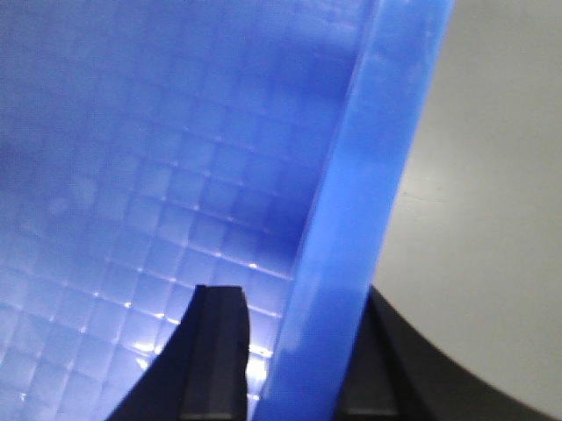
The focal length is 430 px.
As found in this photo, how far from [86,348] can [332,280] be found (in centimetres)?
21.4

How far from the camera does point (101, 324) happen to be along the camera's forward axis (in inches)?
9.72

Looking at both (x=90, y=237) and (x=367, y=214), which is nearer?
(x=367, y=214)

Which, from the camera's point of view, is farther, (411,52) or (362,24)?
(362,24)

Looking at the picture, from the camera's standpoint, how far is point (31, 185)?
0.855 ft

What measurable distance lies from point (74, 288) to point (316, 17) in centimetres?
21.2

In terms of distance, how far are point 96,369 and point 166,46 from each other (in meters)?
0.191

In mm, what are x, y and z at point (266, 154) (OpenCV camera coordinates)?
(-8, -24, 252)

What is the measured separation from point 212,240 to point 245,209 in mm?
26

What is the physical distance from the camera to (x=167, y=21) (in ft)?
0.874

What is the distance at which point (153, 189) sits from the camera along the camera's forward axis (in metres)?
0.254

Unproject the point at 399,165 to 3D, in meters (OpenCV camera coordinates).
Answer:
(0.023, -0.006, 0.082)

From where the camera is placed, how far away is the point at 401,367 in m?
0.075

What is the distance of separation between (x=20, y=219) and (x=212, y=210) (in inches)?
4.53

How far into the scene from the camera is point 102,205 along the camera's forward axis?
0.256 m

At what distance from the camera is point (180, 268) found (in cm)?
24.9

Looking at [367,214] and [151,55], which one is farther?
[151,55]

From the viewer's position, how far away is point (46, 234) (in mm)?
256

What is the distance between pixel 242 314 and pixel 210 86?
0.186 m

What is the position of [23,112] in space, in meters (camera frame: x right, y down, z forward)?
(-0.157, -0.051, 0.268)

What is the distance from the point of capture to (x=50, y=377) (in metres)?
0.244
